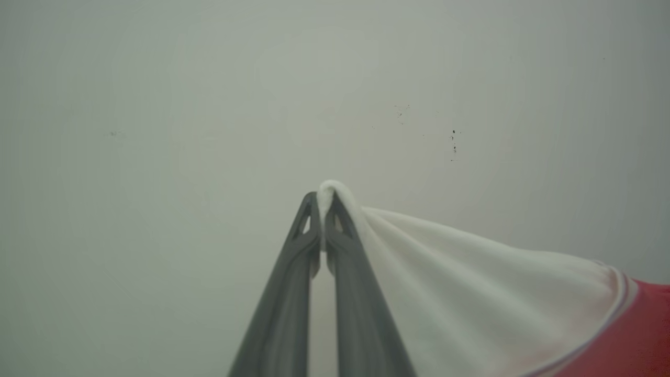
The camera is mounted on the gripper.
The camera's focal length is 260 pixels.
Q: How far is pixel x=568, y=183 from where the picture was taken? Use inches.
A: Roughly 17.2 inches.
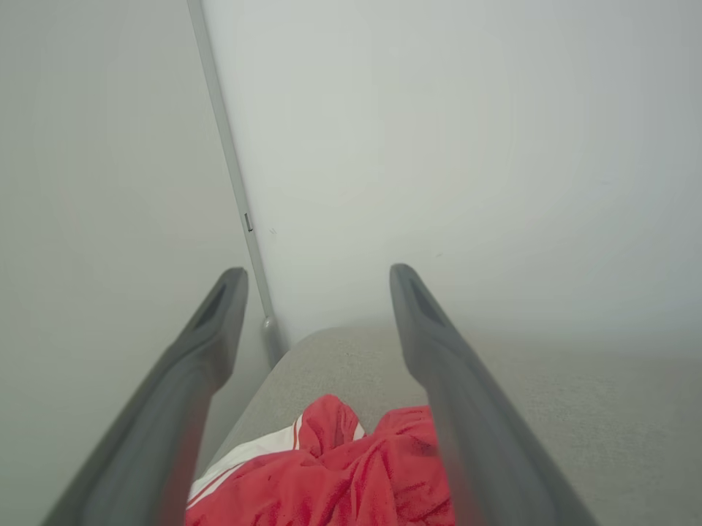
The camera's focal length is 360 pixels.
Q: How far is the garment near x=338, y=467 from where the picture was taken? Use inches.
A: Roughly 10.1 inches.
